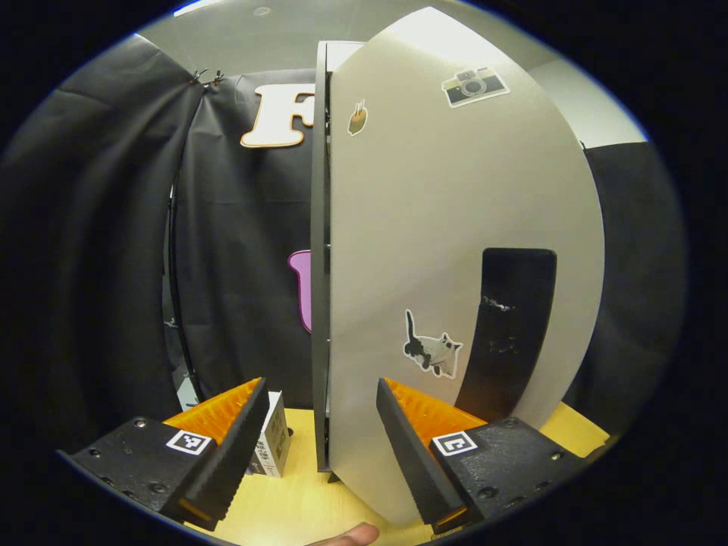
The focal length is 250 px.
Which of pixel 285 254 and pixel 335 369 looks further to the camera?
pixel 285 254

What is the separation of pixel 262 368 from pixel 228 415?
0.645 metres

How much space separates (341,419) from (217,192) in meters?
0.669

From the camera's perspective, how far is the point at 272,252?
0.600 m

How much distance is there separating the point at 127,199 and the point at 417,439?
0.711 m

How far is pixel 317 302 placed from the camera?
0.892 ft

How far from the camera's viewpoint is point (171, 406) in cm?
44.6

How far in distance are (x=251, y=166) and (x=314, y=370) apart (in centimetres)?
60.0

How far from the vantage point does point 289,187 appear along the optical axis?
0.580m

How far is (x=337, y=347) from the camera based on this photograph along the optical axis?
269 mm

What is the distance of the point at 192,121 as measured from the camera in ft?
1.560

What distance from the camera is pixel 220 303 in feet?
1.898

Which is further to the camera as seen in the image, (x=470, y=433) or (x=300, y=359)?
(x=300, y=359)

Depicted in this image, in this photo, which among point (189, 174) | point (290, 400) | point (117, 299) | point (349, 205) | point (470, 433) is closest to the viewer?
point (470, 433)

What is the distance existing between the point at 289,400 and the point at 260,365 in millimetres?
171

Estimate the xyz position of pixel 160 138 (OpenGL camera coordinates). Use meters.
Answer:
(-0.530, 0.434, -0.380)

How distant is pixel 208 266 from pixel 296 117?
0.550 metres

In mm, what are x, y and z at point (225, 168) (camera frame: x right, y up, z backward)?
(-376, 342, -543)

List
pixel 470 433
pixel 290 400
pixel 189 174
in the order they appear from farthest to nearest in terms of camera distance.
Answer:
pixel 290 400, pixel 189 174, pixel 470 433

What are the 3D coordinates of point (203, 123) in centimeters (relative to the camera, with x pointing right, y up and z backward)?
(-47.6, 55.3, -49.7)

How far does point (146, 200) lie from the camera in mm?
403

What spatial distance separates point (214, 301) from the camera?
1.869 feet

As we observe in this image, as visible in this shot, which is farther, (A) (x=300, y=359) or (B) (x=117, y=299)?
(A) (x=300, y=359)
